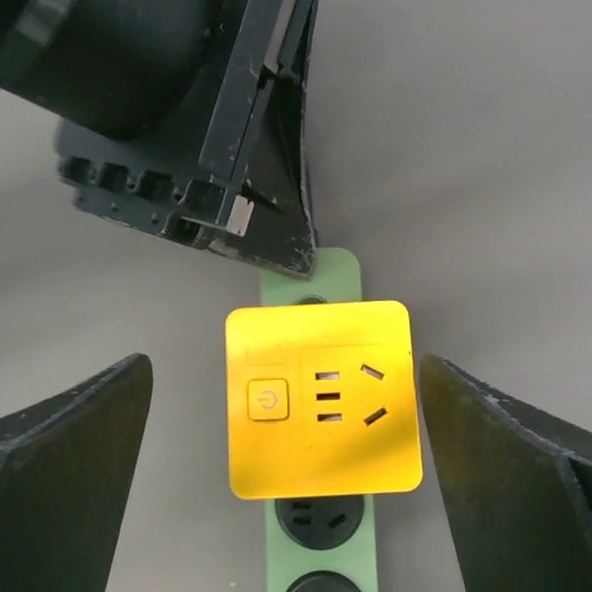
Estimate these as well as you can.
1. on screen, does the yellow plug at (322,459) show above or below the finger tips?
below
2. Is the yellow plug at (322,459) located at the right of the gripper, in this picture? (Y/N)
Y
